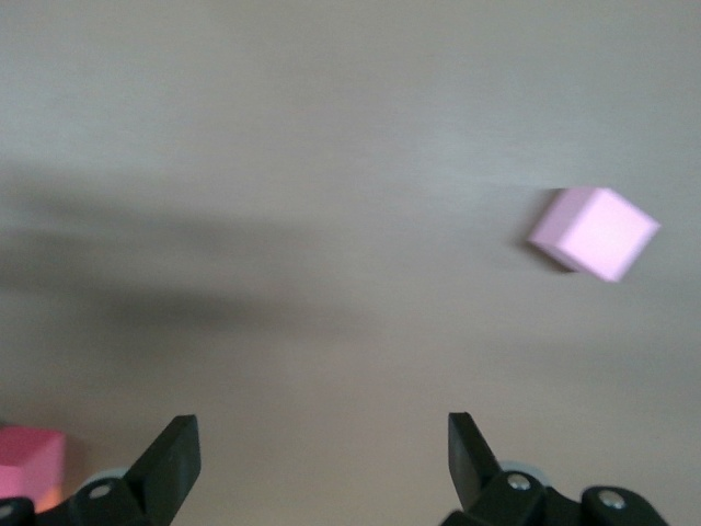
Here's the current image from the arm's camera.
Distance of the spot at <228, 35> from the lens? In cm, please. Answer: 38.4cm
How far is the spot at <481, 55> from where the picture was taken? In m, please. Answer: 0.388m
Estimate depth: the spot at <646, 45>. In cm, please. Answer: 38.8cm
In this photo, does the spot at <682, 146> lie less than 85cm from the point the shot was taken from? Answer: Yes
